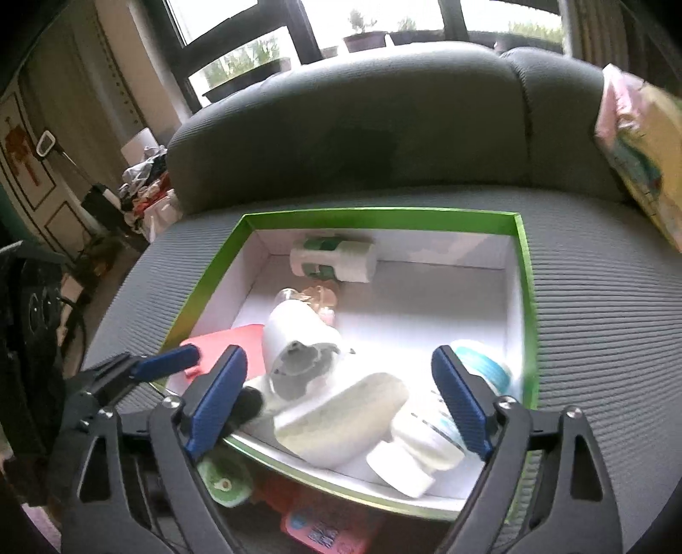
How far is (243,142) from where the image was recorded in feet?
1.399

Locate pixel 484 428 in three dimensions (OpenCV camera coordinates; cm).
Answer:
(4.5, 4.7, 6.4)

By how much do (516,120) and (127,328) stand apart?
0.699 metres

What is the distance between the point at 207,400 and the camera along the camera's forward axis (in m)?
0.074

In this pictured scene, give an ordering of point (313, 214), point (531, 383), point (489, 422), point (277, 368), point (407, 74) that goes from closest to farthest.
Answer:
point (489, 422) → point (531, 383) → point (277, 368) → point (313, 214) → point (407, 74)

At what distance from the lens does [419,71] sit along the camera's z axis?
0.287 meters

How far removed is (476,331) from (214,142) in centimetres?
55.6

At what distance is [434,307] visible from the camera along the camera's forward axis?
220 millimetres

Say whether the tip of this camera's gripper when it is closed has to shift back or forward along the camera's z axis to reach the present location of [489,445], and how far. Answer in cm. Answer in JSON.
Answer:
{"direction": "back", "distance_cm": 7.1}

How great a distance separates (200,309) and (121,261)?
213.0 centimetres

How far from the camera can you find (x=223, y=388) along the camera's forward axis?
0.087 metres

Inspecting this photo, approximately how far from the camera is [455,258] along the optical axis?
230mm

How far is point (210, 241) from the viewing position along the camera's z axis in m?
0.399

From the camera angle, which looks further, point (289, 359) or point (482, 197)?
point (482, 197)

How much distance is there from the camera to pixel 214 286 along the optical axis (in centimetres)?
24.8

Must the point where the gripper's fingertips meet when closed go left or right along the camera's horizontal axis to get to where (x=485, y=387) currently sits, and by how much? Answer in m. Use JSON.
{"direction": "right", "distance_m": 0.052}

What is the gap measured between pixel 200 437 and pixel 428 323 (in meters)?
0.191

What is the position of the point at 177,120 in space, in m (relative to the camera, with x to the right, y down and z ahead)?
(-0.820, -0.786, 0.932)

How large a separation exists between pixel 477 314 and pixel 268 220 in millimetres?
228

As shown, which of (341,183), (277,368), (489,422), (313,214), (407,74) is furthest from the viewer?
(341,183)

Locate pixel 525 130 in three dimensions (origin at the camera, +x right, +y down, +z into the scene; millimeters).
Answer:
(274, -223, 273)

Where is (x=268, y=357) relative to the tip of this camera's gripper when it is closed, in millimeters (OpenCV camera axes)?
(-48, 14, 28)

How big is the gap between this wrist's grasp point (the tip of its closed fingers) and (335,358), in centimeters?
3.4

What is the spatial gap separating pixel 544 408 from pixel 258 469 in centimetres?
20.9

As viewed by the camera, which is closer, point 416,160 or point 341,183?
point 416,160

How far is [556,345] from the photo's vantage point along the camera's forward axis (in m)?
0.160

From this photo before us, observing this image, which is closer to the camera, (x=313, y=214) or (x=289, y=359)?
(x=289, y=359)
